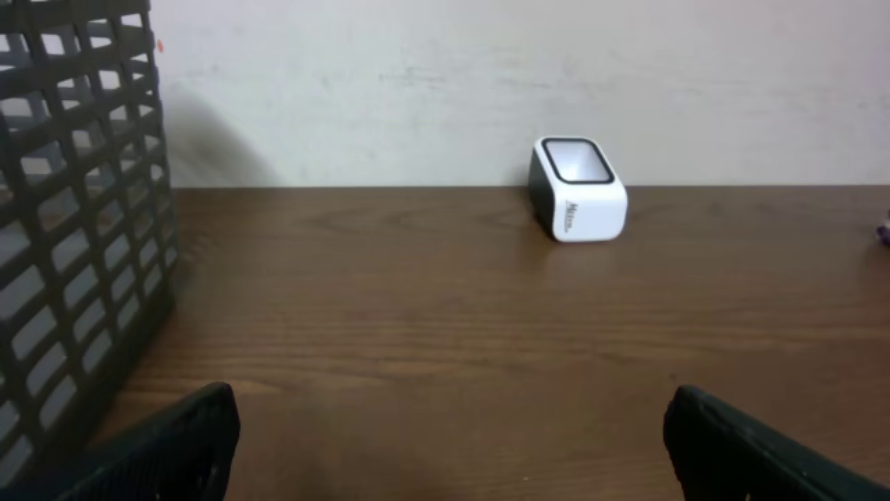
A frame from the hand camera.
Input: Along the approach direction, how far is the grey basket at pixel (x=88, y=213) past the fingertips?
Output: The grey basket at pixel (x=88, y=213): 5.9 inches.
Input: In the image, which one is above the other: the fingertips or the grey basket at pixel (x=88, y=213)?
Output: In the image, the grey basket at pixel (x=88, y=213) is above the fingertips.
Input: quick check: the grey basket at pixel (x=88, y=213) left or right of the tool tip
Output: Left for the grey basket at pixel (x=88, y=213).
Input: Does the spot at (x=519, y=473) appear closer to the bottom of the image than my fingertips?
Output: Yes.
